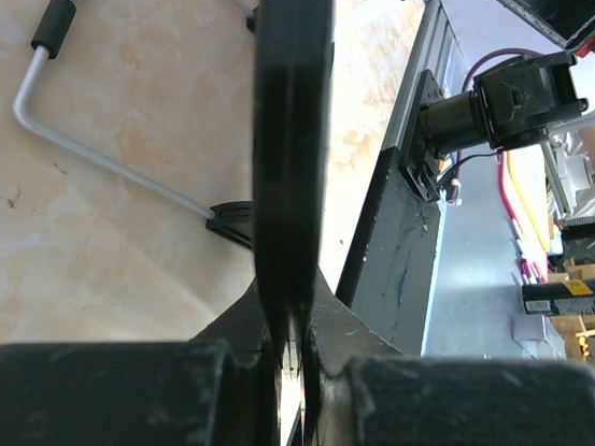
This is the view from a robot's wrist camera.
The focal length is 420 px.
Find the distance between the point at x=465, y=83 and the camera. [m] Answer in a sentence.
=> The point at x=465, y=83 sits 0.718 m from the camera.
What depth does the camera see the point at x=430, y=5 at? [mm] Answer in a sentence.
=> Looking through the camera, the point at x=430, y=5 is about 664 mm away.
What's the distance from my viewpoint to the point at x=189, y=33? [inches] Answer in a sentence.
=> Along the camera's viewing axis, the point at x=189, y=33 is 9.5 in out.
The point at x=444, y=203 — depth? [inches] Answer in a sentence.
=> The camera is separated from the point at x=444, y=203 by 20.8 in.
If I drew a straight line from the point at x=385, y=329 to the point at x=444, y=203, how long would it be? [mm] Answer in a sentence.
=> A string stretched from the point at x=385, y=329 to the point at x=444, y=203 would measure 235 mm.
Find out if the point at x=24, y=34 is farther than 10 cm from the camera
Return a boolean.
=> true
